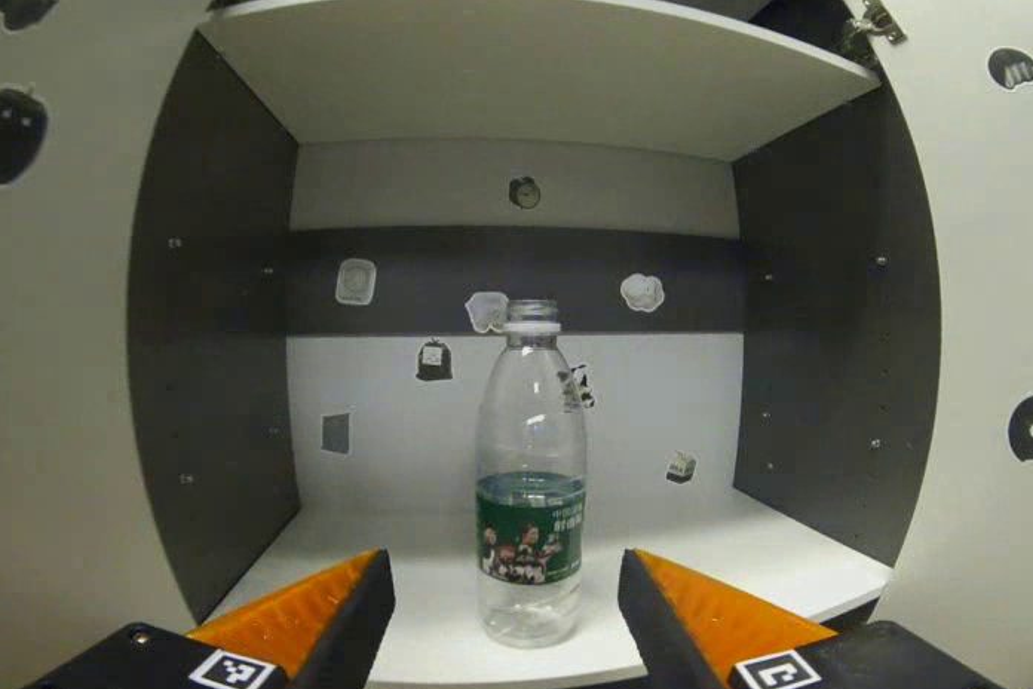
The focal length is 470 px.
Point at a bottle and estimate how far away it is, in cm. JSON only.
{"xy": [533, 444], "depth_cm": 23.1}
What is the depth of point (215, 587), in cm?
22.7
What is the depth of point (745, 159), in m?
0.452
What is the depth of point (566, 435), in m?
0.237
